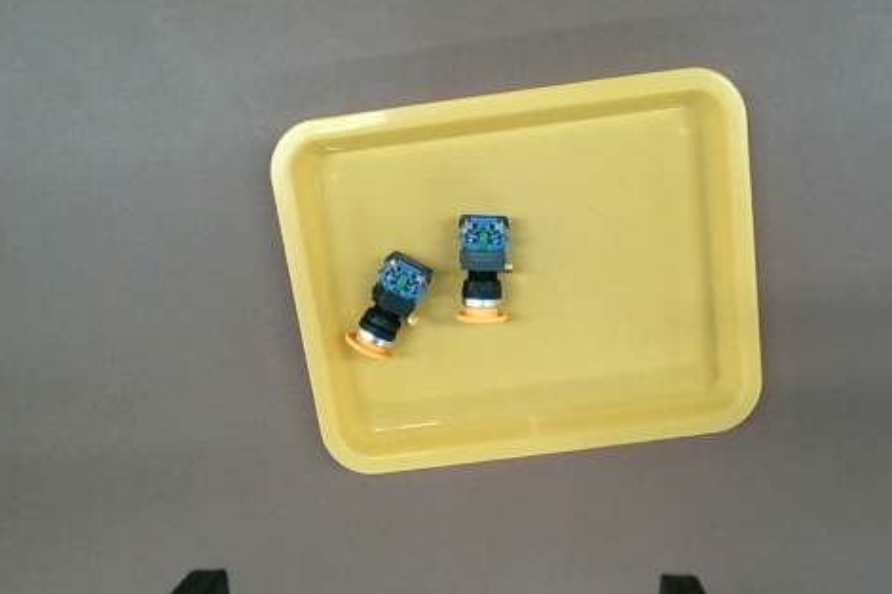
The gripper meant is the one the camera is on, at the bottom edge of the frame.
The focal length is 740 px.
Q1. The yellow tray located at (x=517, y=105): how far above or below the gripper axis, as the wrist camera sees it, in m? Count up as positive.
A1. 0.171

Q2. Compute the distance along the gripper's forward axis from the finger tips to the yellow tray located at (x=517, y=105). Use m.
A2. 0.368

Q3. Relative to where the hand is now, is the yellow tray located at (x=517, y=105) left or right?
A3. right

